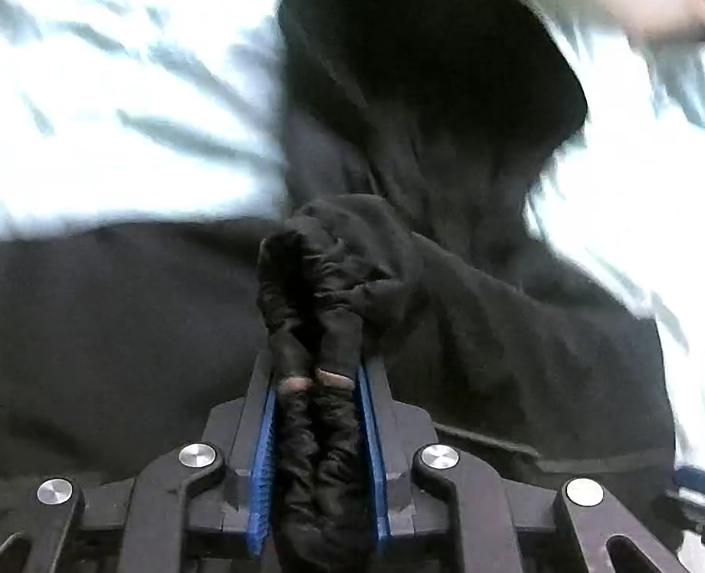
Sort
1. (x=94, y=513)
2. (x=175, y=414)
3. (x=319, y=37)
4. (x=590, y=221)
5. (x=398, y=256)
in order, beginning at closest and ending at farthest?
1. (x=94, y=513)
2. (x=398, y=256)
3. (x=175, y=414)
4. (x=319, y=37)
5. (x=590, y=221)

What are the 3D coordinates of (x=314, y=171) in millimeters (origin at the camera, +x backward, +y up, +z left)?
(-277, 68, 22)

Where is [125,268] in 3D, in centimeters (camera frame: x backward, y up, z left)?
(-22.4, 0.7, 11.6)

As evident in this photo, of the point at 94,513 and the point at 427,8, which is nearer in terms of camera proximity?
the point at 94,513

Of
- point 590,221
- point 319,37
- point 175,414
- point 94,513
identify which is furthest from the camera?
point 590,221

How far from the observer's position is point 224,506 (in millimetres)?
72

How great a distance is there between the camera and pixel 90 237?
22.0cm

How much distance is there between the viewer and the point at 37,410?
176 mm

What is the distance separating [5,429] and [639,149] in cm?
72.1

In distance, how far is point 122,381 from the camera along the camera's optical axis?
8.03 inches

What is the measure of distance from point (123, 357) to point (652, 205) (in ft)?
1.975

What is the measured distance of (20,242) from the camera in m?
0.200

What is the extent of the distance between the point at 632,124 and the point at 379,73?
45.7cm

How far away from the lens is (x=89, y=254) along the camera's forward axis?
216 millimetres

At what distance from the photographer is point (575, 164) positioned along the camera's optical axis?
465mm

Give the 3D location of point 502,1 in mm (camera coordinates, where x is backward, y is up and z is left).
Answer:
(-299, 212, -117)

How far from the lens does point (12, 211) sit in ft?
0.668

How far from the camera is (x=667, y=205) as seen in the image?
54.8 cm

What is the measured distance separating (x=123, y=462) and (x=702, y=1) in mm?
945

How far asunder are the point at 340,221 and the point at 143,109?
0.683 feet

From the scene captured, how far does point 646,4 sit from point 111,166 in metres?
0.799

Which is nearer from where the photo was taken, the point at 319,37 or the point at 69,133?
the point at 69,133

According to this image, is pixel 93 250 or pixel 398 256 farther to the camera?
pixel 93 250
